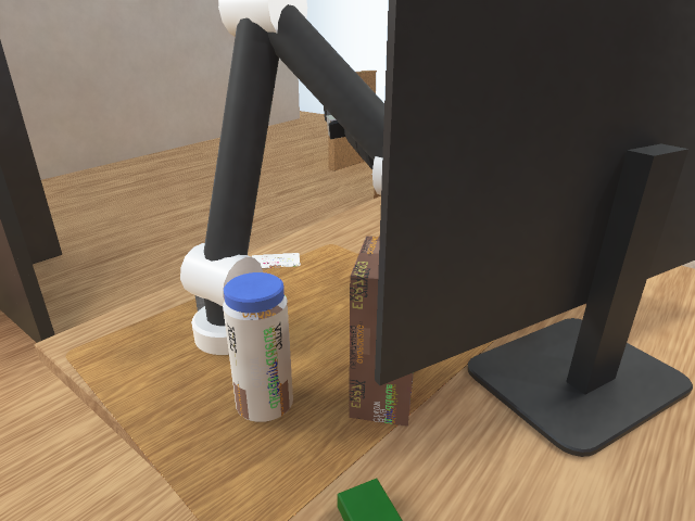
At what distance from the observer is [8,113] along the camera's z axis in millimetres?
2060

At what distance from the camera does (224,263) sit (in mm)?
570

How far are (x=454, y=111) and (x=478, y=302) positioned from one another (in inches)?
6.74

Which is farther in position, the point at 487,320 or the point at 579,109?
the point at 487,320

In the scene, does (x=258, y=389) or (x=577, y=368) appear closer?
(x=258, y=389)

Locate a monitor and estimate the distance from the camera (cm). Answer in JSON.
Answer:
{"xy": [536, 200], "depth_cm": 39.9}

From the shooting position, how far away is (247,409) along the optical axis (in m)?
0.49

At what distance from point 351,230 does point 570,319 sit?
46.6cm

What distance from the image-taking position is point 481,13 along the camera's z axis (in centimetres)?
30.0

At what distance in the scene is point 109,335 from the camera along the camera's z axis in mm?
647

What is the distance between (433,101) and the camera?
307mm

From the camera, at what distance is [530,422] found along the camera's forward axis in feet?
1.65

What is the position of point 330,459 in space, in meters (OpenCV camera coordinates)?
(-0.016, 0.194, 0.463)

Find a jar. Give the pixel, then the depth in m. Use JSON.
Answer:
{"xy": [258, 345], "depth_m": 0.457}

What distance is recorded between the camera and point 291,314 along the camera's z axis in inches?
27.46

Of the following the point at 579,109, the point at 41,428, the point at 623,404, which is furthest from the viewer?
the point at 41,428

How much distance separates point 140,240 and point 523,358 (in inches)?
94.68

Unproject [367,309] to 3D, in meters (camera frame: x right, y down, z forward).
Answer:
(0.019, 0.047, 0.448)

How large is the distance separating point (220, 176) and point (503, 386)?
1.348ft

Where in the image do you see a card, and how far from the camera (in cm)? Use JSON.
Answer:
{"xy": [278, 259], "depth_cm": 85.8}
